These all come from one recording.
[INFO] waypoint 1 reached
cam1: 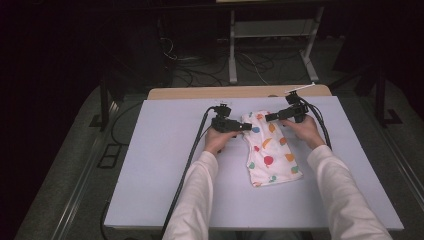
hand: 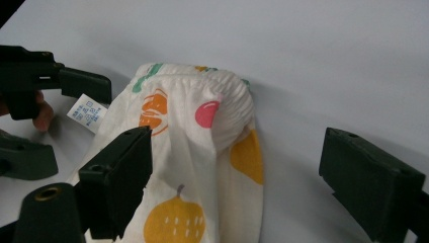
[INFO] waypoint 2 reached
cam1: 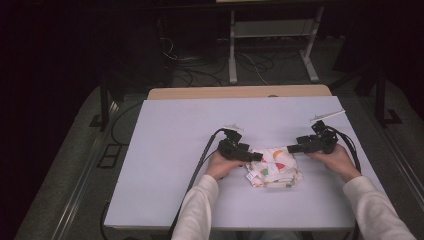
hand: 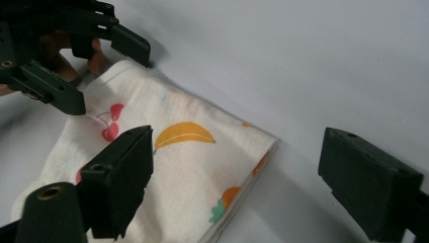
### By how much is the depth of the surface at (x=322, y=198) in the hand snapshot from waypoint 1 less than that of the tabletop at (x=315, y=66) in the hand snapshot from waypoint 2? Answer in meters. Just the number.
0.030

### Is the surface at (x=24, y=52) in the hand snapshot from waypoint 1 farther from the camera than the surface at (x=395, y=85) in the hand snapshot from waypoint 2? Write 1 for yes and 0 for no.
1

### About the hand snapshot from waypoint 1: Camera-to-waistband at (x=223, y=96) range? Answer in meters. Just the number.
0.103

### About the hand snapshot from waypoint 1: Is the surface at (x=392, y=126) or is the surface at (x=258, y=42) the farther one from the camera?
surface at (x=258, y=42)

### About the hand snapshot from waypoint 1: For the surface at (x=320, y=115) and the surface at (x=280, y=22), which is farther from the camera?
surface at (x=280, y=22)

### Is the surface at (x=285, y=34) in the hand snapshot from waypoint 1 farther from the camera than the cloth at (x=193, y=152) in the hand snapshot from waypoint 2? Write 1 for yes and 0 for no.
1

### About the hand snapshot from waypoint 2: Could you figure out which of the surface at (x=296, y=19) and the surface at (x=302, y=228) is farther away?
surface at (x=296, y=19)

